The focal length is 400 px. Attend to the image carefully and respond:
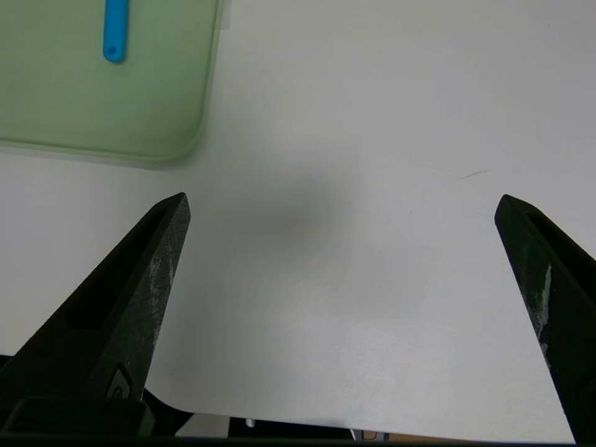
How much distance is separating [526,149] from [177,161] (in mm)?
259

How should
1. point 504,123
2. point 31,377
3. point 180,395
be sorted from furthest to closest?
point 504,123 > point 180,395 > point 31,377

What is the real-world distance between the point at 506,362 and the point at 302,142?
21.6 centimetres

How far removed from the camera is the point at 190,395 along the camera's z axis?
0.913 feet

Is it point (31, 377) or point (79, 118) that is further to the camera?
point (79, 118)

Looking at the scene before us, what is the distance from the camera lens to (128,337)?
0.079 m

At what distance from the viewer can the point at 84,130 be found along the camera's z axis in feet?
0.965

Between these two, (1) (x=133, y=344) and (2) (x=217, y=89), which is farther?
(2) (x=217, y=89)

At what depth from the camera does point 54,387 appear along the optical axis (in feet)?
0.203

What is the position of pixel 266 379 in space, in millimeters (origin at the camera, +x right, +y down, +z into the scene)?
(-22, 108, 280)

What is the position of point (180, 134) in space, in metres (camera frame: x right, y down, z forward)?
(-0.085, -0.065, 0.295)

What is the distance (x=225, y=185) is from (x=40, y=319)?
15.9 cm

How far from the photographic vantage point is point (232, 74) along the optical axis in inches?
11.88

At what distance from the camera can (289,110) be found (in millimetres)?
299

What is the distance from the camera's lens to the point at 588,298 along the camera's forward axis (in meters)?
0.078

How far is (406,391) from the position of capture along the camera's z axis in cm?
27.9

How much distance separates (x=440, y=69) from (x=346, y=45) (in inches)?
2.90

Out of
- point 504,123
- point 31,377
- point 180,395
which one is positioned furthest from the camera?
point 504,123

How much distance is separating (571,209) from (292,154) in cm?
21.1

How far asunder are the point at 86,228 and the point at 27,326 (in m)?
0.078

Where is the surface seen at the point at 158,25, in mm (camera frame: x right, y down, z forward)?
(-104, -148, 302)

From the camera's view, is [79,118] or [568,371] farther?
[79,118]

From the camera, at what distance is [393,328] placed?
28.4 cm
